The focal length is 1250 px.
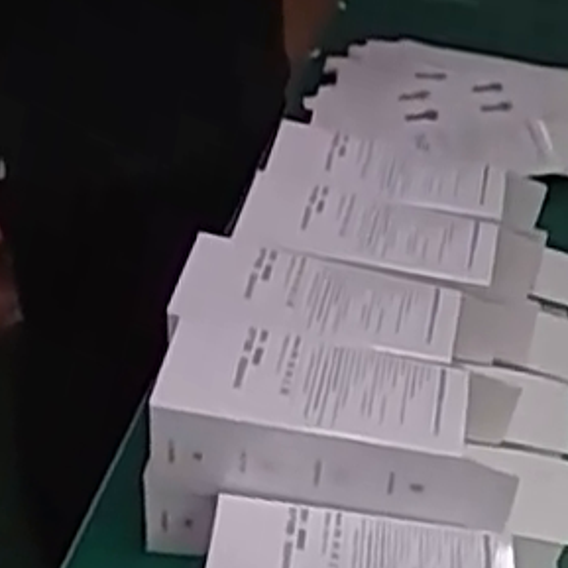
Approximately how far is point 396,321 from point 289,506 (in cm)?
12.5

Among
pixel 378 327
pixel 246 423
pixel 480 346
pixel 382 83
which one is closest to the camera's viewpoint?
pixel 246 423

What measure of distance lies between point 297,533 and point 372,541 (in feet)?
0.13

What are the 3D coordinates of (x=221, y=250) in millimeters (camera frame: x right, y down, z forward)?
(-37, -20, 748)

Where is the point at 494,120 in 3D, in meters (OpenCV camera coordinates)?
(0.196, -0.152, 1.160)

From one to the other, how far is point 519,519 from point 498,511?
0.03m

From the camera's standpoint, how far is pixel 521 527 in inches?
26.34

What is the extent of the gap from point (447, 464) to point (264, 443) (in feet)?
0.31

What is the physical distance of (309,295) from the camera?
716mm

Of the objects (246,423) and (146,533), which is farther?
(146,533)

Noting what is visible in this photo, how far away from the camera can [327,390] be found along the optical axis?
0.65 meters

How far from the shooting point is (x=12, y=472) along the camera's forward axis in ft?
6.67

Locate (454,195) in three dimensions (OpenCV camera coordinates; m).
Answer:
(0.114, -0.059, 0.830)

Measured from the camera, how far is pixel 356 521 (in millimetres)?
662

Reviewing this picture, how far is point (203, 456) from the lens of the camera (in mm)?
652

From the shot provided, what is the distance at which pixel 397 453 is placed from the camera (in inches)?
24.66

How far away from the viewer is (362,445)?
0.63 m

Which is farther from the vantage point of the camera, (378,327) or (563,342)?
(563,342)

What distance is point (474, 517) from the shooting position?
2.153 ft

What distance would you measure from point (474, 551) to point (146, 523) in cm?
18.5

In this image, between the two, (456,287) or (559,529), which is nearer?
(559,529)

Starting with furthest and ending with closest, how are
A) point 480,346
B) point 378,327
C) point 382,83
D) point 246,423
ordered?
point 382,83 > point 480,346 > point 378,327 > point 246,423

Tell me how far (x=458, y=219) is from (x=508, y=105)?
39.2 cm
